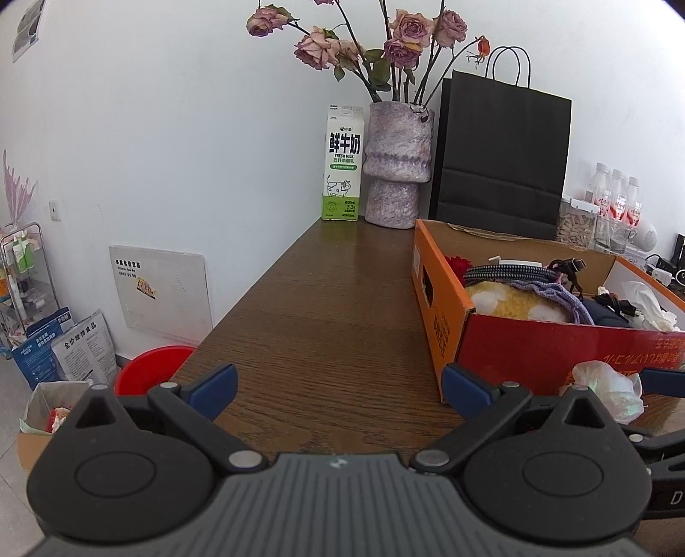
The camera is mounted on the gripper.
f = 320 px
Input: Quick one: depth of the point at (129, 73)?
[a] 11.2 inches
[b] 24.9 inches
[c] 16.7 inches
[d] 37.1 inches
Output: b
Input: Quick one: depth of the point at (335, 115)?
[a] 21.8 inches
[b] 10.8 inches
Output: a
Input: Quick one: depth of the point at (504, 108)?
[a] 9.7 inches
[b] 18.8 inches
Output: b
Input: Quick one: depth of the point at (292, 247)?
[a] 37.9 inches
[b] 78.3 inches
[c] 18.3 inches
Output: c
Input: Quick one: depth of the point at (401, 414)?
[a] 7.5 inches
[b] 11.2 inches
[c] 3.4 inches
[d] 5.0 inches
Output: a
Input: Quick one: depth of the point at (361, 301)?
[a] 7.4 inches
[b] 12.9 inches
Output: b
